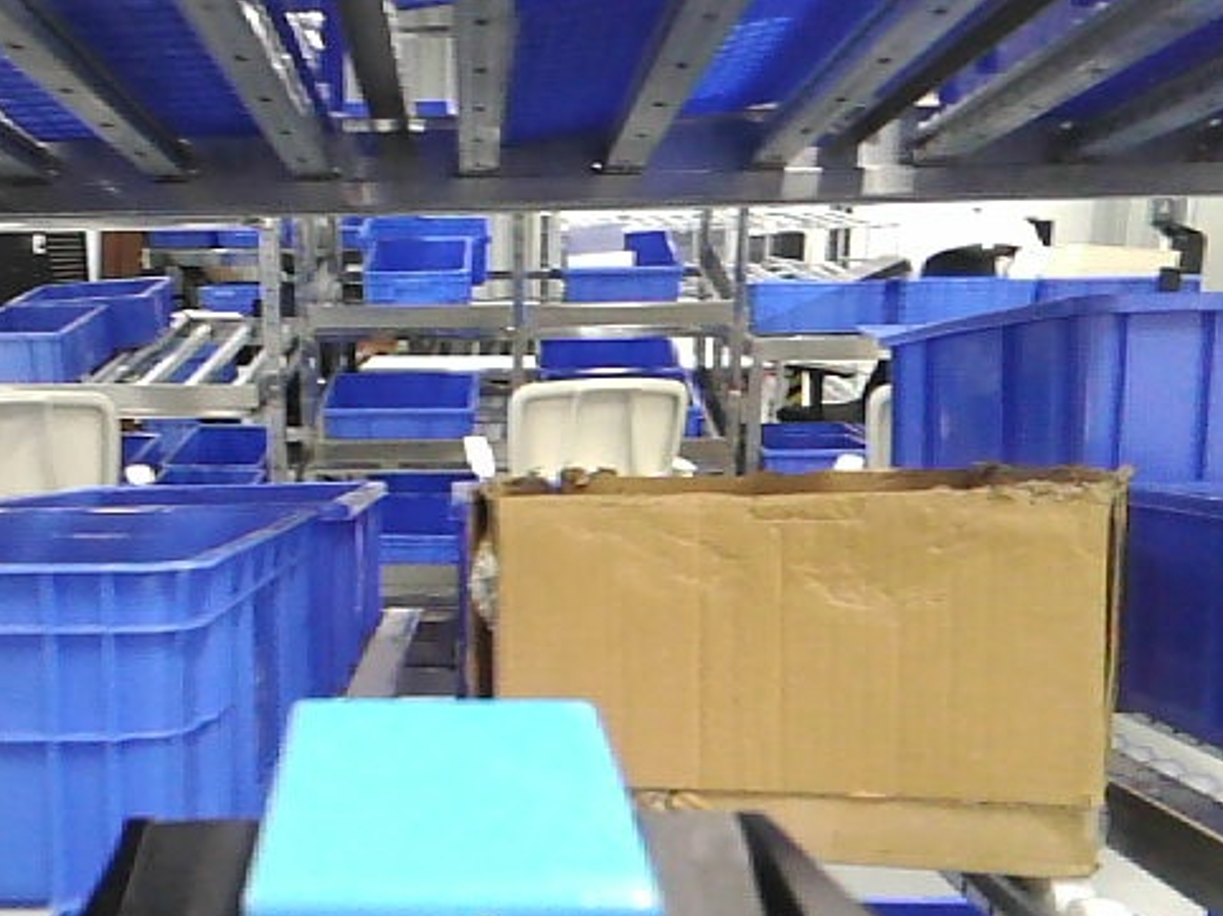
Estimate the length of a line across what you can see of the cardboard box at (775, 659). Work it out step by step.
Actual span ≈ 28.8 cm
Endpoints: (488, 643), (1114, 678)
Span in the image = √((1114 - 488)² + (678 - 643)²) = 627 px
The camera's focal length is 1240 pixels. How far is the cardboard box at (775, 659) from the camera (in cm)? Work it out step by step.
Depth = focal length × actual span / span in the image = 1240 × 28.8 / 627 = 57.0 cm
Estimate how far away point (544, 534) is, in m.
0.608
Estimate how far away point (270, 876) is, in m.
0.090
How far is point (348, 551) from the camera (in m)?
0.919
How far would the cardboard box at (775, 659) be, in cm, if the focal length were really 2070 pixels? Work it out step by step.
Depth = focal length × actual span / span in the image = 2070 × 28.8 / 627 = 95.1 cm
